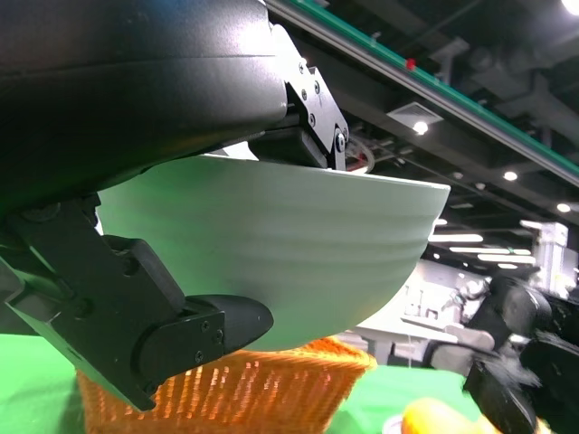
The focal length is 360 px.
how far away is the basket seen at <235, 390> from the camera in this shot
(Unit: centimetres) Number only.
31
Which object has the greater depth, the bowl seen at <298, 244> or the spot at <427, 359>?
spot at <427, 359>
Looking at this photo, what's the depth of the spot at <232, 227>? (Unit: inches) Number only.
4
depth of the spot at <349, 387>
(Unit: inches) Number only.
14
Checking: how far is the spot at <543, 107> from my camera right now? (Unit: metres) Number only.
3.51
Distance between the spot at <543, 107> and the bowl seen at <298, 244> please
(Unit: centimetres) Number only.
435
